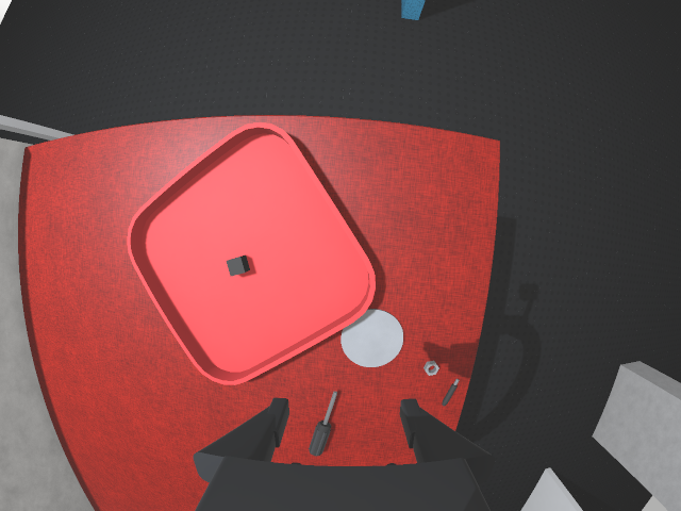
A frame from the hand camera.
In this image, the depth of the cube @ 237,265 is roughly 39.1 cm.
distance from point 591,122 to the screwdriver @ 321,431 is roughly 195.6 cm
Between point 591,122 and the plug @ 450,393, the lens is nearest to the plug @ 450,393.
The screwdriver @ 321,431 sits 41.8 cm from the camera.
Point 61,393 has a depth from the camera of 46.4 cm.
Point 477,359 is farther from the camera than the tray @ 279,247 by 94.6 cm.
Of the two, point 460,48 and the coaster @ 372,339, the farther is point 460,48.
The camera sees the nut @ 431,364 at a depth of 41.5 cm.
